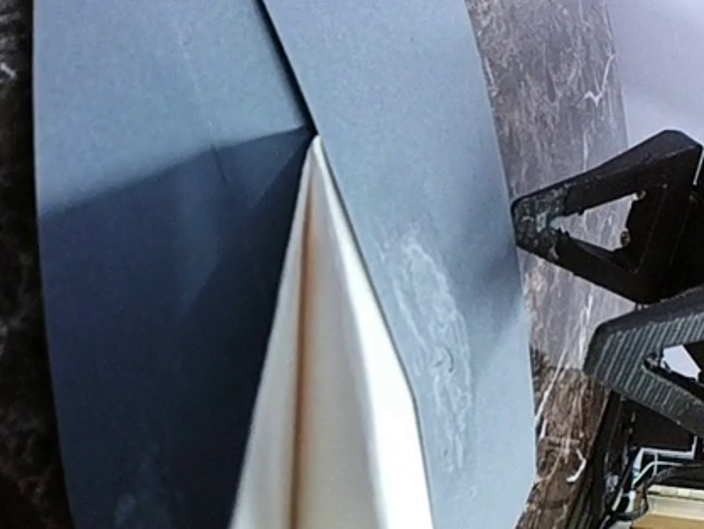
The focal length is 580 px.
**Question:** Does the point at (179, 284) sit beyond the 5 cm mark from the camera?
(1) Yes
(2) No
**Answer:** 1

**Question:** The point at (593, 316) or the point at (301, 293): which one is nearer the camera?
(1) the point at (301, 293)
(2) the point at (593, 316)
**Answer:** 1

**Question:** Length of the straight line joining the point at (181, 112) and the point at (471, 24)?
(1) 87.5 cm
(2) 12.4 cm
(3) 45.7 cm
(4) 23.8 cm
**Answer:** 2

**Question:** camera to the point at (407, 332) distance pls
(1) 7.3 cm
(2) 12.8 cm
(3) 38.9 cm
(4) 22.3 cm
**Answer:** 2

